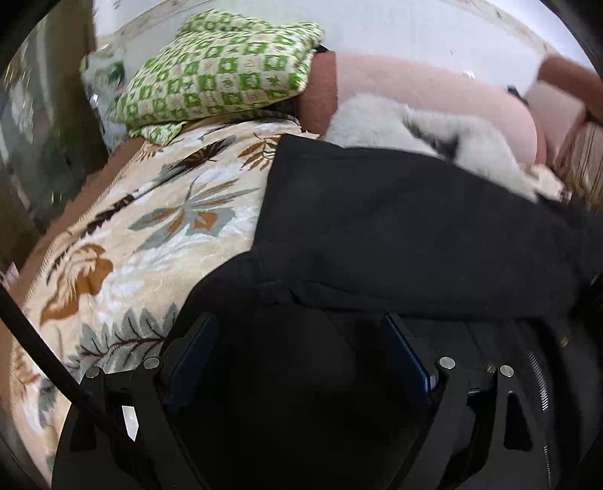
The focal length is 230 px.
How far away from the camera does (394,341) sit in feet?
0.298

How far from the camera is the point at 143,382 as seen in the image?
5.4cm

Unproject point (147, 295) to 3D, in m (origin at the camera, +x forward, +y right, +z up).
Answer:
(0.161, -0.127, -0.036)

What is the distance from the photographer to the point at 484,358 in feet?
0.365

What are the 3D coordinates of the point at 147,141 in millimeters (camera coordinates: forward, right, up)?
(457, -398, 288)

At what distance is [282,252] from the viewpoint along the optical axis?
15.4cm

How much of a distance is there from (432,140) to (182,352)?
423mm

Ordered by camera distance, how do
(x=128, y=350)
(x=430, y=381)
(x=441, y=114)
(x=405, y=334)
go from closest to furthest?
(x=430, y=381), (x=405, y=334), (x=128, y=350), (x=441, y=114)

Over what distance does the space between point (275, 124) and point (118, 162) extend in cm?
39.7

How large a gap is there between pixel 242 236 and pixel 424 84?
1.759 ft

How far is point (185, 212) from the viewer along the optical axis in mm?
264

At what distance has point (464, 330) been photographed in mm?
128

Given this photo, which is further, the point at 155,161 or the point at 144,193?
the point at 155,161

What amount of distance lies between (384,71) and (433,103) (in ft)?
0.441

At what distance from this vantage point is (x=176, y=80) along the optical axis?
1.149 feet

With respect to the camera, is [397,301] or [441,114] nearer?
[397,301]

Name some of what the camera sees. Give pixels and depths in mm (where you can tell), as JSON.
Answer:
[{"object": "green checked folded blanket", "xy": [219, 83], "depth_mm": 353}, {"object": "large black garment", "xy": [396, 226]}, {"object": "pink bolster", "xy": [433, 87], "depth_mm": 376}, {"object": "leaf-patterned blanket", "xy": [151, 226], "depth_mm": 248}]

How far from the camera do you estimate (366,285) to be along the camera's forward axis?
13.8 centimetres
